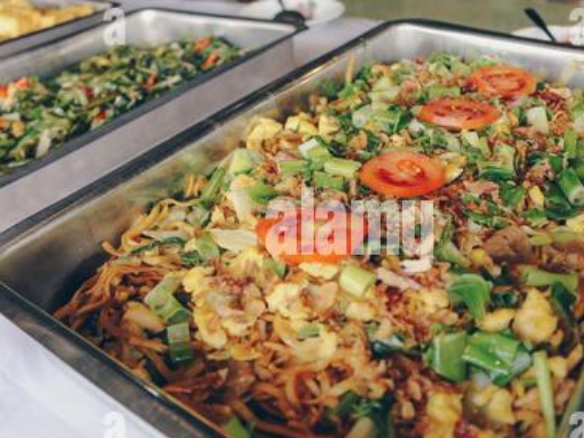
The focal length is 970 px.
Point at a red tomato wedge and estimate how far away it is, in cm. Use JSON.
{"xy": [312, 235], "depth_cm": 51.8}
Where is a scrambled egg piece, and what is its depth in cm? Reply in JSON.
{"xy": [204, 308], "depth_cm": 50.3}
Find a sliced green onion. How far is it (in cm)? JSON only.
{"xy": [545, 392], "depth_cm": 45.1}
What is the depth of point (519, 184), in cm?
58.7
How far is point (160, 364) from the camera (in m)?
0.485
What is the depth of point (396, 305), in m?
0.489
